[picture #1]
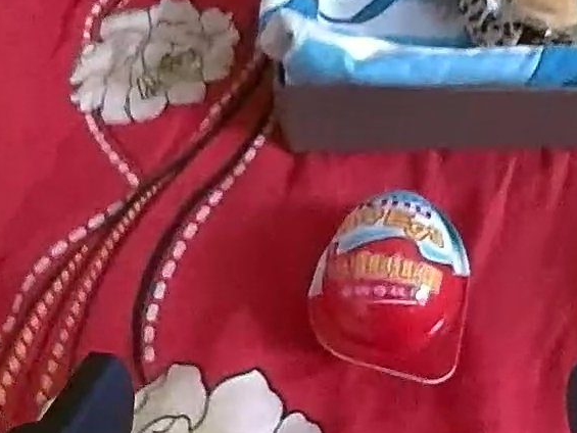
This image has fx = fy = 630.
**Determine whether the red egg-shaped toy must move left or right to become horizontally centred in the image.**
left

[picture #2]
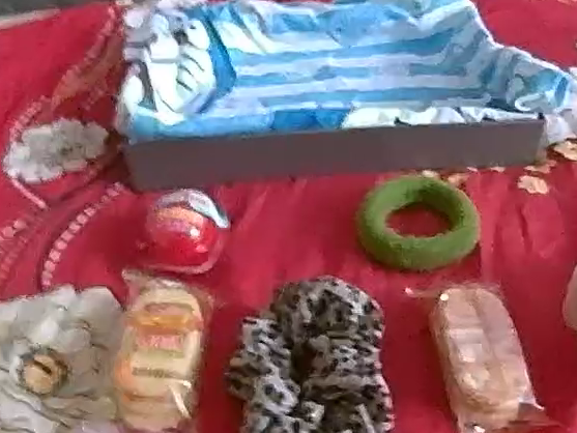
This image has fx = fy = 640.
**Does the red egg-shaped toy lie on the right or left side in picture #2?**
left

